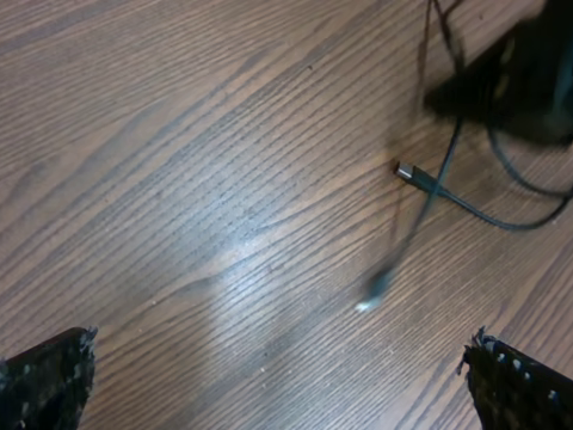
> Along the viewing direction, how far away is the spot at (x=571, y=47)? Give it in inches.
About 6.9 in.
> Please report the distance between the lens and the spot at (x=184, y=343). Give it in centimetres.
Looks like 26.0 cm.
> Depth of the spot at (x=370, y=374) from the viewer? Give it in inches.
11.1 in, roughly.
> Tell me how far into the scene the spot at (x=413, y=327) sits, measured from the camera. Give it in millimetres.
297 mm from the camera.
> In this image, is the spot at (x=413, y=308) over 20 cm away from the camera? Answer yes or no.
yes
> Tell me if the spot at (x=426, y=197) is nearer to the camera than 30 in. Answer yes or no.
yes
